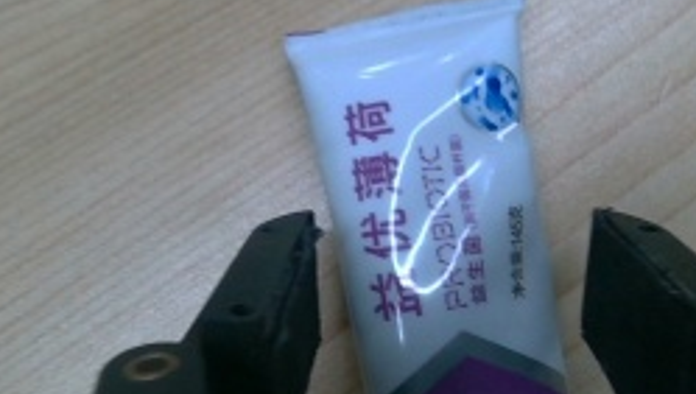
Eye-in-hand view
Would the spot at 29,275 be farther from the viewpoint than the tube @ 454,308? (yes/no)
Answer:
Yes.
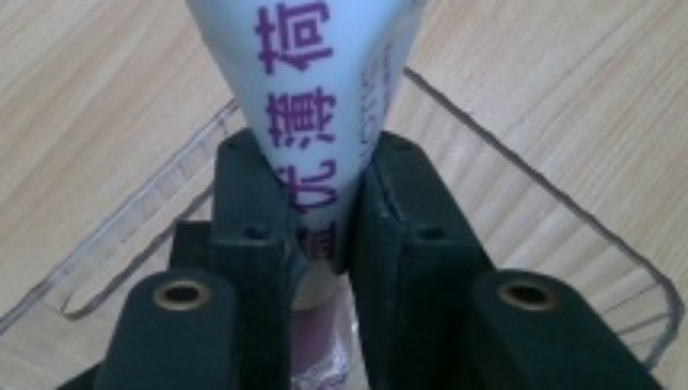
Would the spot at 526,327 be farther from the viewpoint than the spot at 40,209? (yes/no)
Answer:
No.
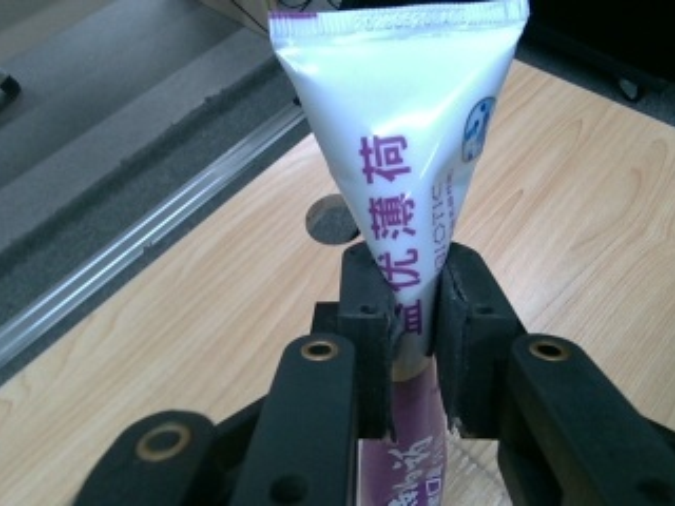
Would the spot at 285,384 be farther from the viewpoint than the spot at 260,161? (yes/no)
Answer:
No.
